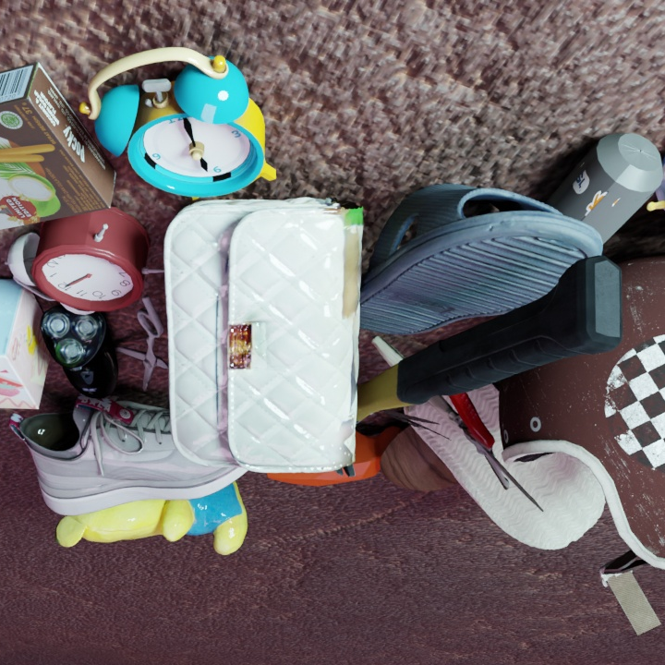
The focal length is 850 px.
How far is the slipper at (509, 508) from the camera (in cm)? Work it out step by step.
Edges: (435, 398), (584, 534)
Real size parallel to the image plane ≈ 19.4 cm
Apparent size = √((584 − 435)² + (534 − 398)²) = 202 px
Distance from the camera = focal length × real size / apparent size = 850 × 19.4 / 202 = 81.6 cm
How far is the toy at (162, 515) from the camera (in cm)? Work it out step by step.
Edges: (60, 545), (246, 510)
Real size parallel to the image plane ≈ 21.6 cm
Apparent size = √((246 − 60)² + (545 − 510)²) = 189 px
Distance from the camera = focal length × real size / apparent size = 850 × 21.6 / 189 = 97.1 cm
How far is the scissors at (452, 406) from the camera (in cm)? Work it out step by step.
Edges: (376, 336), (540, 511)
Real size parallel to the image plane ≈ 19.8 cm
Apparent size = √((540 − 376)² + (511 − 336)²) = 240 px
Distance from the camera = focal length × real size / apparent size = 850 × 19.8 / 240 = 70.1 cm
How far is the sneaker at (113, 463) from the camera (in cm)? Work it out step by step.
Edges: (42, 497), (244, 469)
Real size parallel to the image plane ≈ 20.5 cm
Apparent size = √((244 − 42)² + (497 − 469)²) = 204 px
Distance from the camera = focal length × real size / apparent size = 850 × 20.5 / 204 = 85.4 cm
